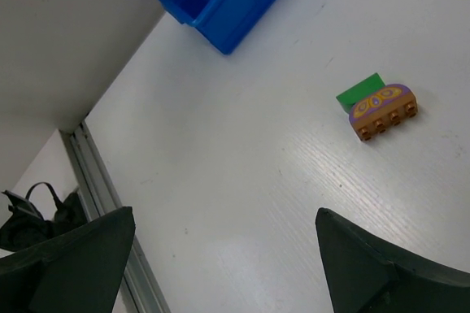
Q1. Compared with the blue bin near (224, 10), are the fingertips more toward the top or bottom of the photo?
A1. bottom

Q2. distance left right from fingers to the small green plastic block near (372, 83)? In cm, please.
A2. right 14.7 cm

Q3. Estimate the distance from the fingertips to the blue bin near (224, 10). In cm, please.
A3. around 38.3 cm

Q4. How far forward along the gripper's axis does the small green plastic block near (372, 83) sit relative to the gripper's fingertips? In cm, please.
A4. around 20.5 cm

